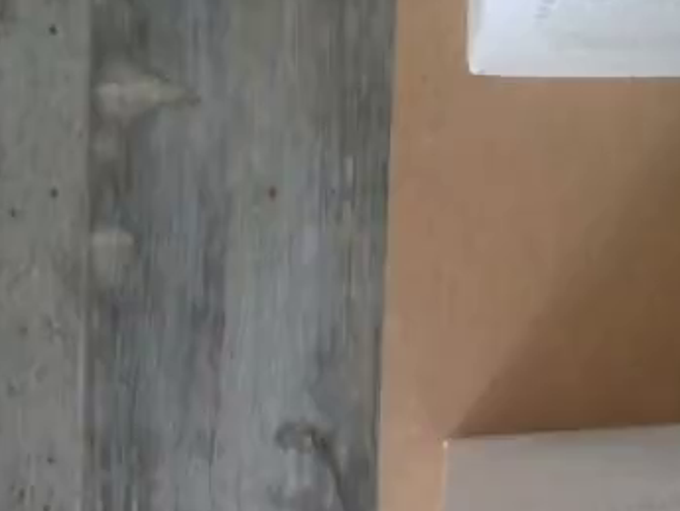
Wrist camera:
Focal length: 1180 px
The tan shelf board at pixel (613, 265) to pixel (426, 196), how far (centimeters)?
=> Approximately 5.0 centimeters
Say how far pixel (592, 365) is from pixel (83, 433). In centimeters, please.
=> Approximately 16.1 centimeters
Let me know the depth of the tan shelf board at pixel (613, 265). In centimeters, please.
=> Approximately 28.8 centimeters
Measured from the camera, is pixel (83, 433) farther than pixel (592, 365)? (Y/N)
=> Y
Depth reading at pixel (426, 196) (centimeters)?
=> Approximately 29.4 centimeters
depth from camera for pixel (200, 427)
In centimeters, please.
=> Approximately 36.5 centimeters
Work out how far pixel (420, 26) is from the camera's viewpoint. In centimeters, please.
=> Approximately 29.6 centimeters
